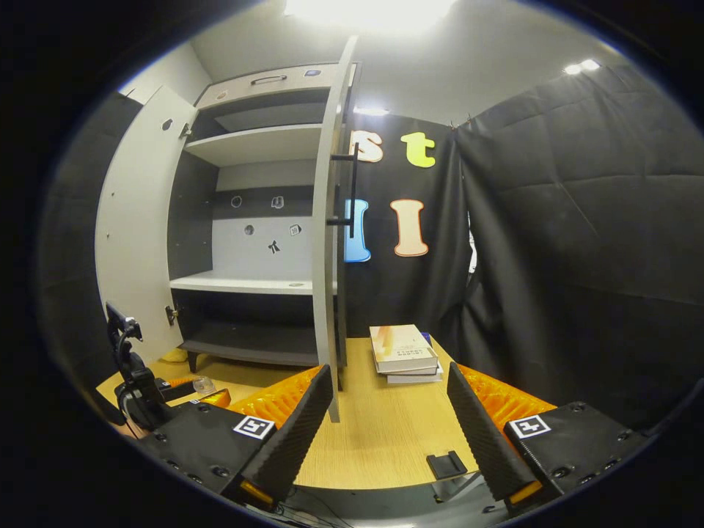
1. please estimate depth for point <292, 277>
846 millimetres
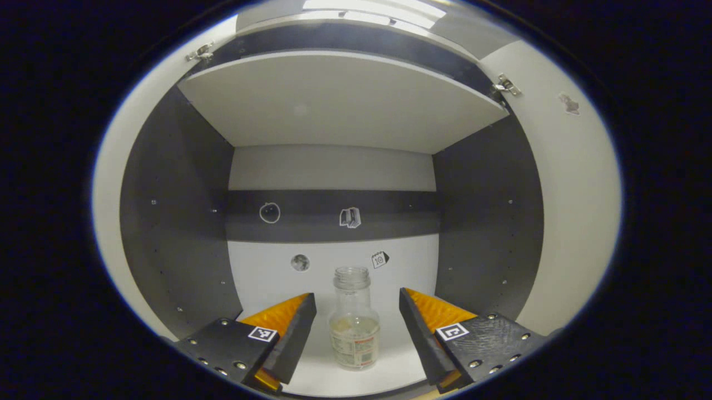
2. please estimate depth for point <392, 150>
409 millimetres
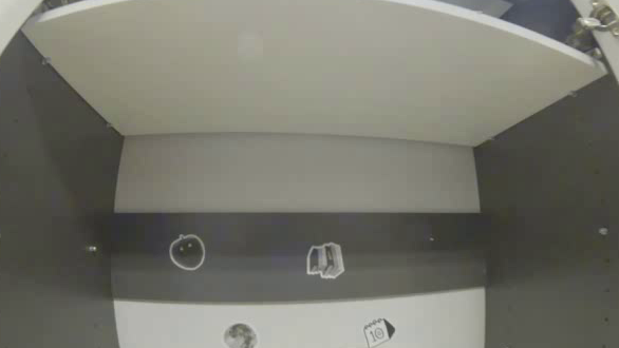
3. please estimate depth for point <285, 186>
411 millimetres
